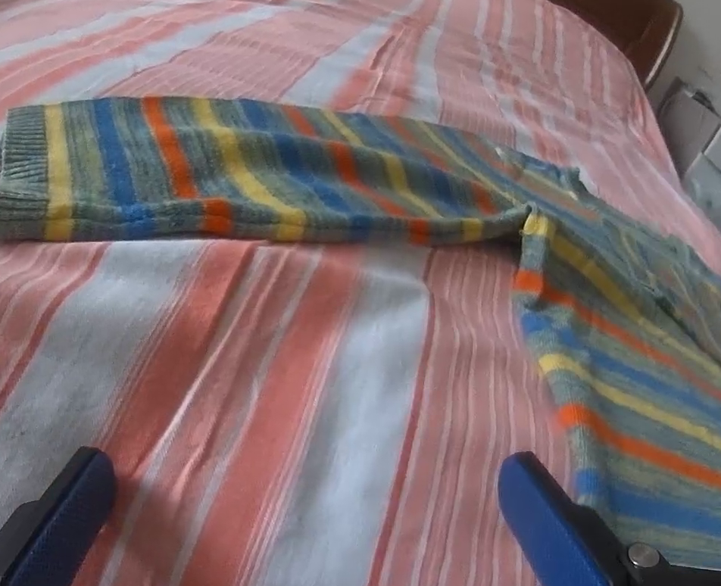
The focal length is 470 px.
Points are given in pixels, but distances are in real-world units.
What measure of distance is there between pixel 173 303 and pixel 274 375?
0.119 ft

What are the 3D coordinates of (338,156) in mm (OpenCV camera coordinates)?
(-10, -66, 218)

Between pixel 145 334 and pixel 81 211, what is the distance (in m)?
0.050

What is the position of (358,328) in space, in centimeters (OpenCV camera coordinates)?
(-0.1, 1.1, 14.9)

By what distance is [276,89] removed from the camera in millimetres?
266

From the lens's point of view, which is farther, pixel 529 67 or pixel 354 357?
pixel 529 67

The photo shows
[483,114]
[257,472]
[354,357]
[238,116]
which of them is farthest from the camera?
[483,114]

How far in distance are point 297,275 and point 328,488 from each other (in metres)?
0.071

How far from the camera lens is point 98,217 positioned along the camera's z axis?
5.11 inches

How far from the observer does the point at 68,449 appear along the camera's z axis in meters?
0.086

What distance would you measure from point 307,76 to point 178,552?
0.991 feet

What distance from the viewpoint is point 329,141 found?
0.223m

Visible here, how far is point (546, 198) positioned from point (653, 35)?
5.841 feet

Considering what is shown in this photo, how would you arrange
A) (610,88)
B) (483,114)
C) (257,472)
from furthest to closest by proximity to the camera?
(610,88), (483,114), (257,472)

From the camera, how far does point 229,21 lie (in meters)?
0.352

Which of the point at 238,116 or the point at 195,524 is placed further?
the point at 238,116

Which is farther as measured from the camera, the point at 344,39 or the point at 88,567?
the point at 344,39

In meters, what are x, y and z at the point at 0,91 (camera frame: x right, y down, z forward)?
(-0.181, -0.110, 0.171)

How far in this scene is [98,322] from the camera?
0.365 feet

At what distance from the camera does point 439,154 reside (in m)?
0.283

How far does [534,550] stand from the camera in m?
0.085

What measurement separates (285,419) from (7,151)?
154 mm

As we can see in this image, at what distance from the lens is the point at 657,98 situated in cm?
160.4
